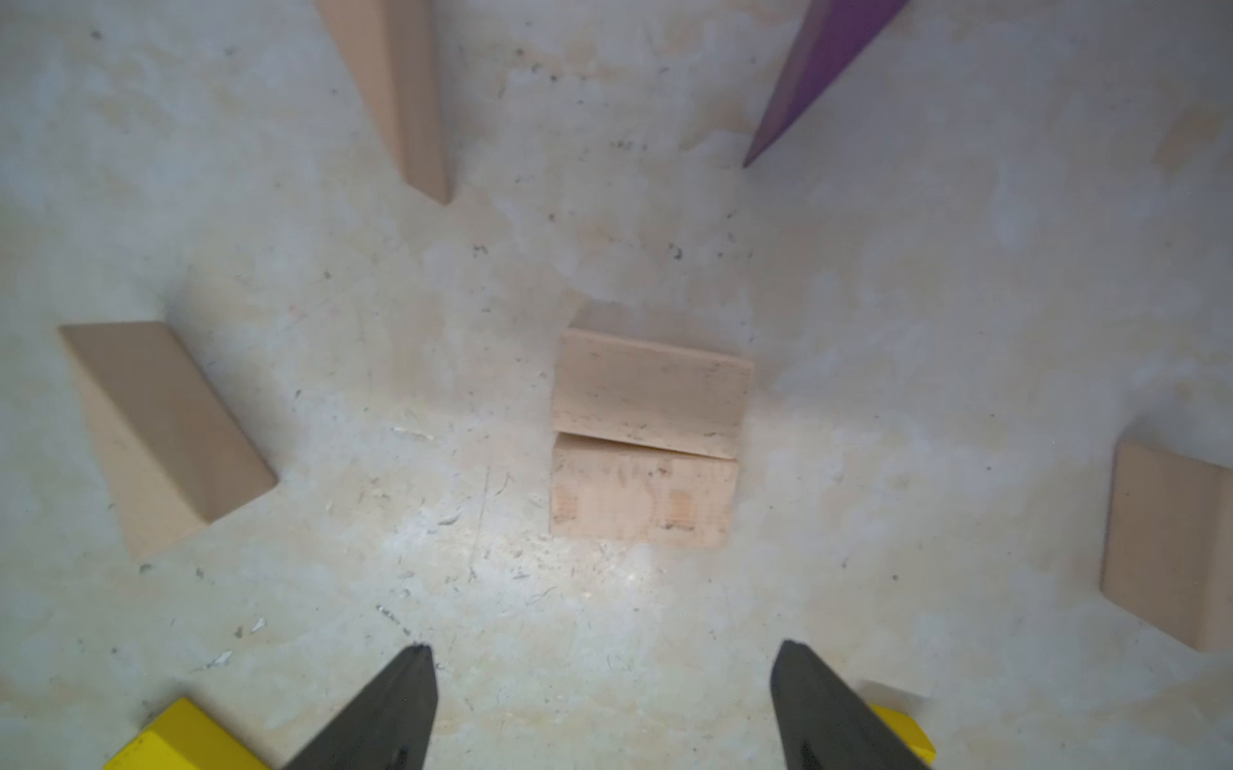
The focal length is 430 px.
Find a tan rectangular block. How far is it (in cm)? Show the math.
Position in the image: (636, 391)
Endpoints: (555, 378), (745, 409)
Apparent size = √((745 − 555)² + (409 − 378)²) = 193 px
Real size ≈ 5.7 cm
Depth = focal length × real size ÷ apparent size = 430 × 5.7 ÷ 193 = 12.7 cm
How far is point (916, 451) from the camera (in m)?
0.15
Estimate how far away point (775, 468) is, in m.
0.15
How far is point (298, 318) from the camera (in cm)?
13.7
